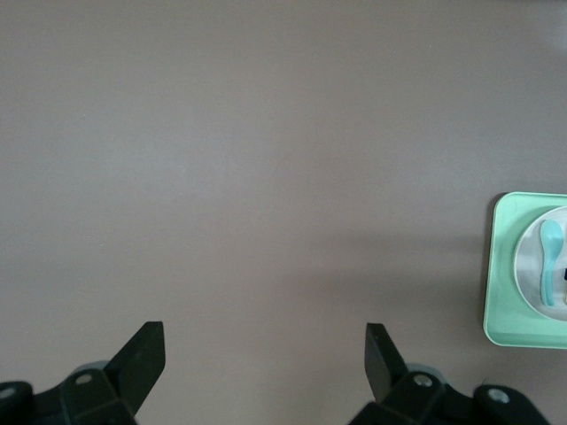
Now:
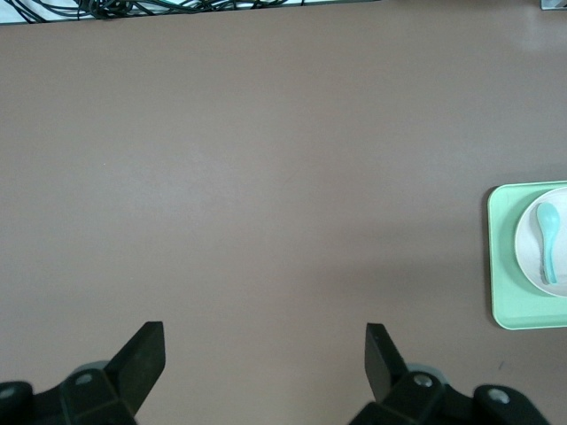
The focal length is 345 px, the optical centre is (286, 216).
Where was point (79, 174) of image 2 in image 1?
[54, 123]
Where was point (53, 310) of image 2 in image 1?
[9, 269]
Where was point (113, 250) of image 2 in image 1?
[84, 211]
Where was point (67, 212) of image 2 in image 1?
[37, 162]
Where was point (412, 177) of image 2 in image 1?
[418, 172]
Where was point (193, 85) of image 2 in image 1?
[193, 40]
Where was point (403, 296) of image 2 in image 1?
[392, 297]
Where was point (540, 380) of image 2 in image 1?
hidden
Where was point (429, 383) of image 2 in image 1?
on the gripper
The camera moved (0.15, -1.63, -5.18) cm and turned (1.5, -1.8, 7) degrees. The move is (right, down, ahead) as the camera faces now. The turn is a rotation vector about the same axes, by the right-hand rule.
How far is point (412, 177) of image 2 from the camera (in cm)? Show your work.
Same point in image 1: (418, 172)
Lens distortion: small
Corrected for the turn = (418, 172) rotated by (-1.5, 1.8, -7) degrees = (424, 164)
Parallax in y = 164 - 177 = -13 px
Pixels from centre = 164 - 216 = -52 px
Depth = (focal length · move down - pixels from centre · move ahead) / parallax = (345 · (-1.63) - (-52) · (-5.18)) / (-13) = (-562.35 - 269.36) / (-13) = -831.71 / (-13) = 64.0 cm
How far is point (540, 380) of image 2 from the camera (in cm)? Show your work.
Same point in image 1: hidden, so can't triangulate
Depth ≈ 63.0 cm
